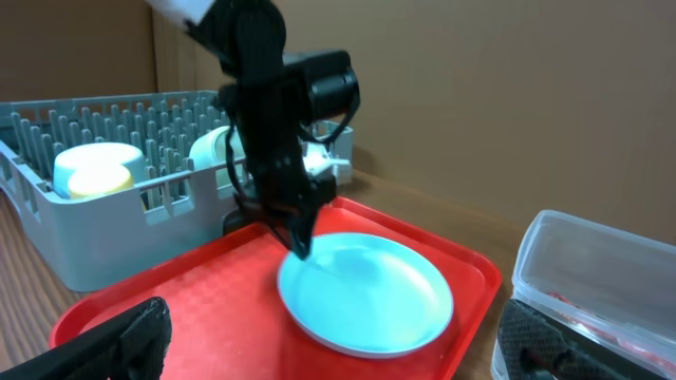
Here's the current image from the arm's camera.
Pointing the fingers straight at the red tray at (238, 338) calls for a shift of 89 millimetres to the left and 183 millimetres down.
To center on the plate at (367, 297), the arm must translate right.
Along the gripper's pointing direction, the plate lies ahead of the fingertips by 219 millimetres.
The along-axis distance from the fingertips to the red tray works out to 155 millimetres.
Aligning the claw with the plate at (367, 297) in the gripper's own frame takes 34 millimetres to the right and 191 millimetres down.
